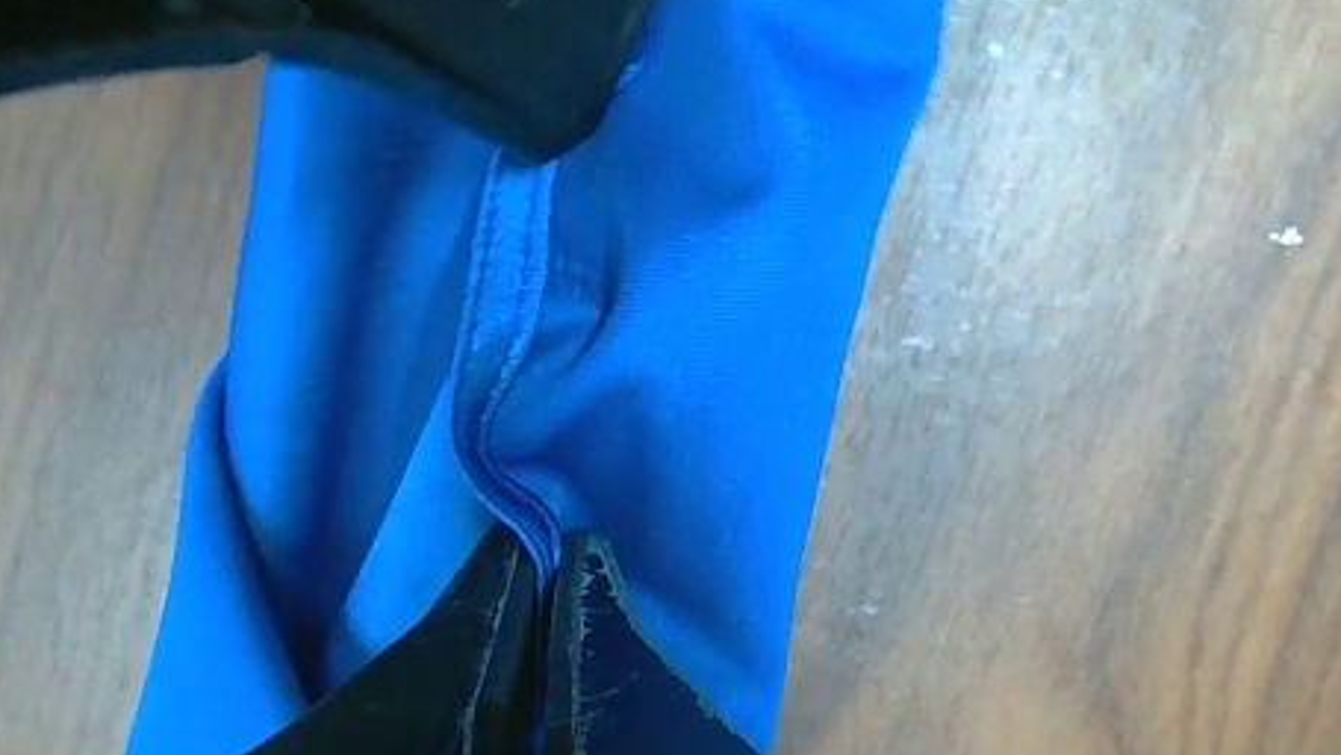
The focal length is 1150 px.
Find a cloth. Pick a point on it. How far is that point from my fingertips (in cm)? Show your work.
Where the fingertips would meet: pixel (550, 556), depth ~ 14.8 cm
Cloth: pixel (599, 340), depth ~ 14.2 cm
Ahead = object depth - fingertip depth = 14.2 - 14.8 = -0.6 cm
Right of the fingertips ~ 0.6 cm
Down from the fingertips ~ -2.8 cm
Distance = sqrt(ahead**2 + right**2 + down**2) = sqrt((-0.6)**2 + 0.6**2 + (-2.8)**2) = 2.9 cm
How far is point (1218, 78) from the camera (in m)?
0.150
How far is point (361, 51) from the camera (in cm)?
8.2
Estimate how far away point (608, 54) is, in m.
0.128
